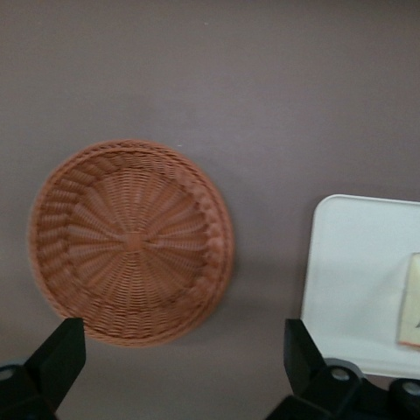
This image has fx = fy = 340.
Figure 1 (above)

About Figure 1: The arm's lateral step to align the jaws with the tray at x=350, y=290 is 0.22m to the right.
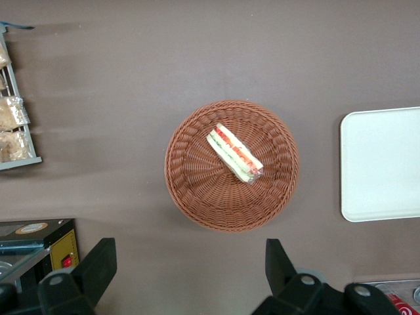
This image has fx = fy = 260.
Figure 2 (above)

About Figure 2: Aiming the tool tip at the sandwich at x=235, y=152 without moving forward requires 0.06m to the right and 0.01m up.
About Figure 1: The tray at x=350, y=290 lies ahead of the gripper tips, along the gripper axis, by 0.33m.
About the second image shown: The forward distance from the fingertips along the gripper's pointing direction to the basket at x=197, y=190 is 0.43m.
